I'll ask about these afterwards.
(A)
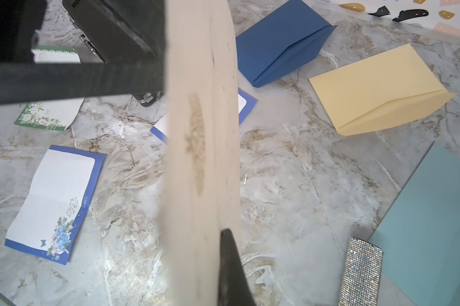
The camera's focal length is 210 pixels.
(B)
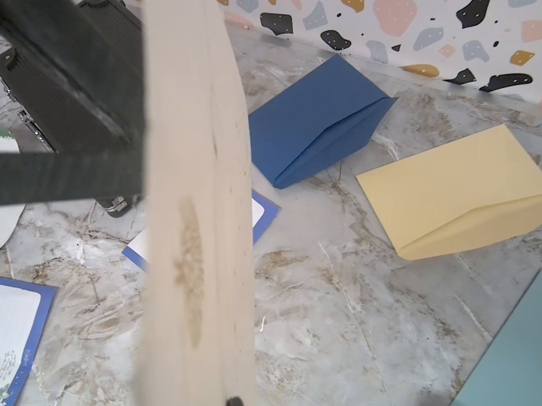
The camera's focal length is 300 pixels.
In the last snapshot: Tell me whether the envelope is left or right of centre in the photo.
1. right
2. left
1.
